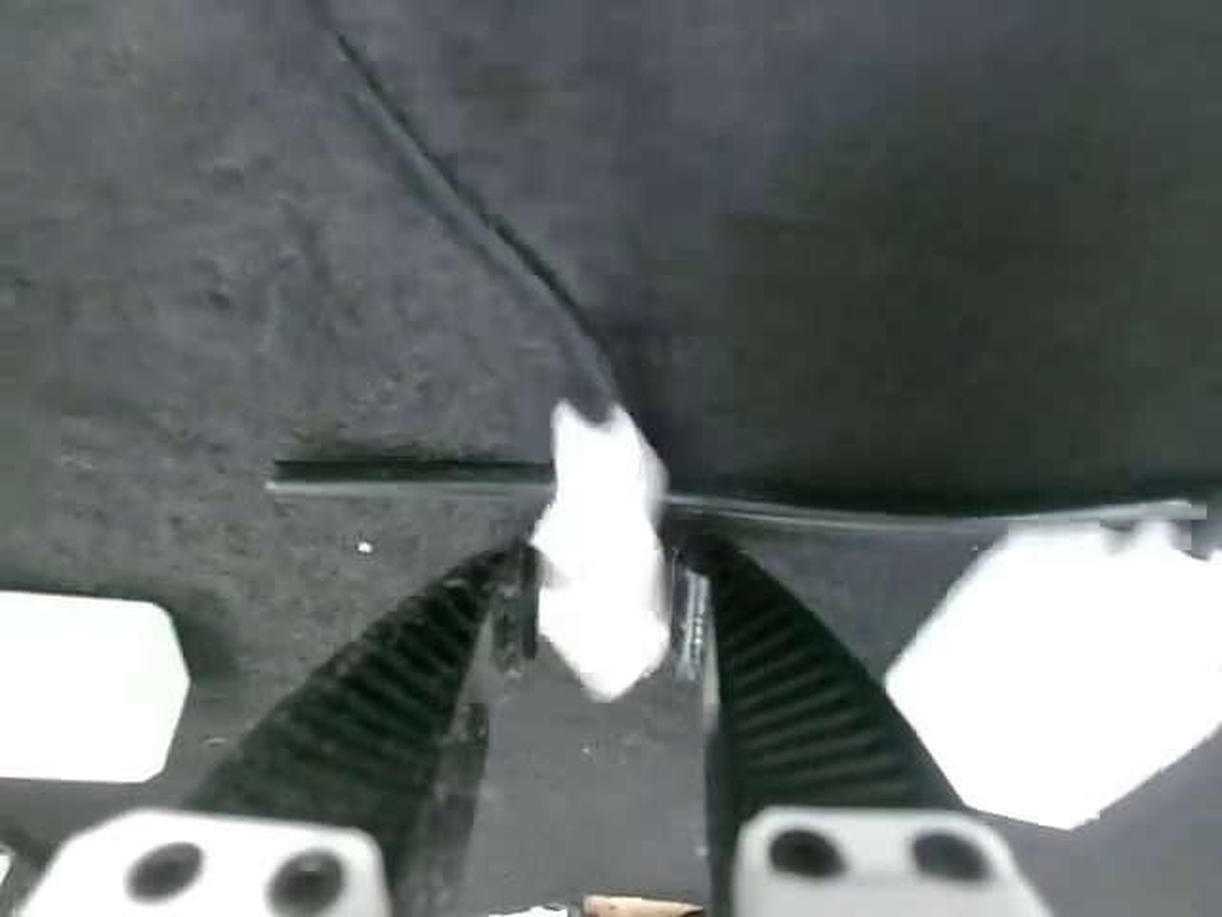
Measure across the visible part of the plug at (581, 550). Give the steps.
Actual span ~ 1.8 cm
Edge pixels: (535, 551), (663, 550)
Span in the image = sqrt((663 - 535)**2 + (551 - 550)**2) = 128 px
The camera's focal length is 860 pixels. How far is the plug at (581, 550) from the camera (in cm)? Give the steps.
Distance from the camera = focal length * actual span / span in the image = 860 * 1.8 / 128 = 12.1 cm
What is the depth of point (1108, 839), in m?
0.203
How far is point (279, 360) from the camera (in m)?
0.108
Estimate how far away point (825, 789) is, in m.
0.083
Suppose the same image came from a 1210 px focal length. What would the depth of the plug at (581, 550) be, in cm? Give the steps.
Distance from the camera = focal length * actual span / span in the image = 1210 * 1.8 / 128 = 17.0 cm
